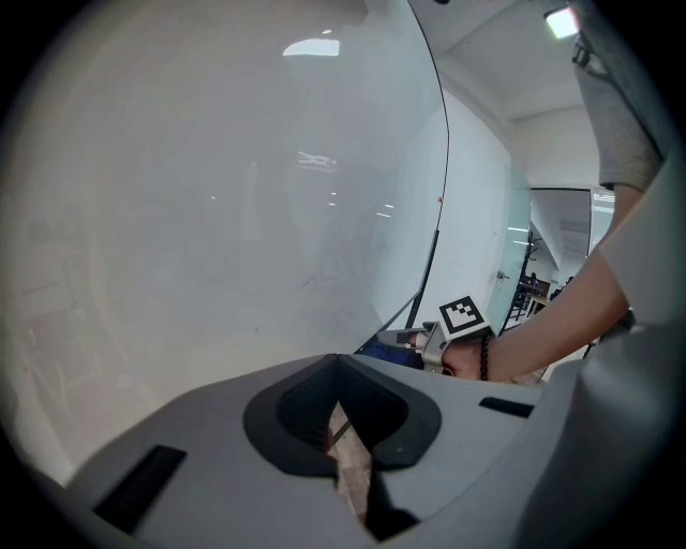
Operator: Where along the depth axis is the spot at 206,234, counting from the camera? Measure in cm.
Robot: I'd say 6.4cm.
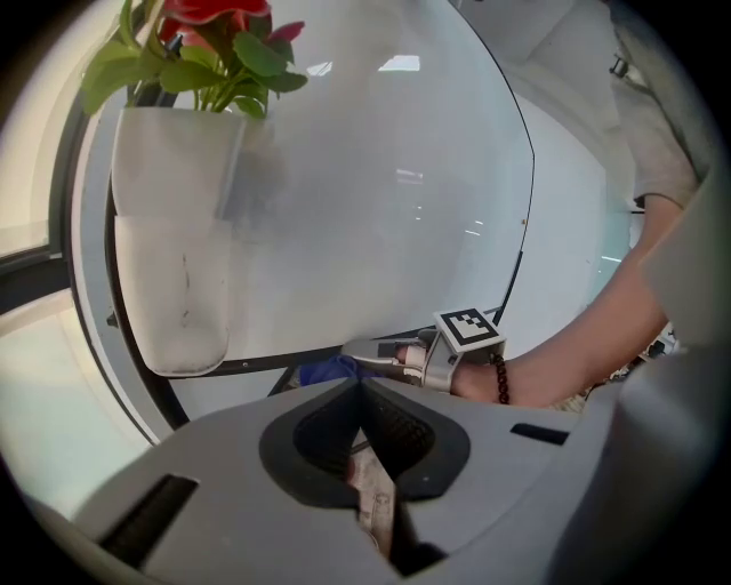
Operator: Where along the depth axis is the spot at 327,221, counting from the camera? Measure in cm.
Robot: I'd say 17.5cm.
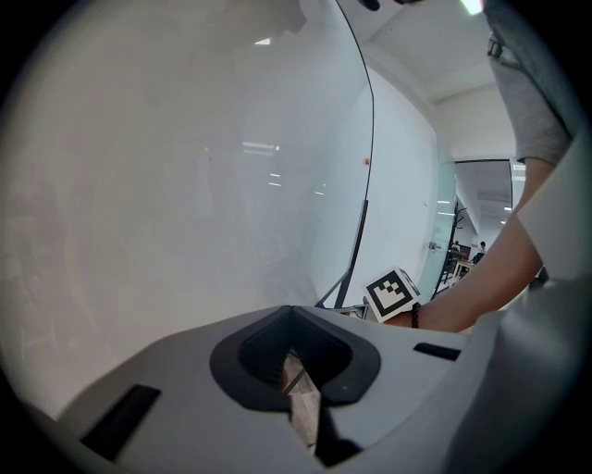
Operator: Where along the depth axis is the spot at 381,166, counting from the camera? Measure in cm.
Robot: I'd say 84.1cm.
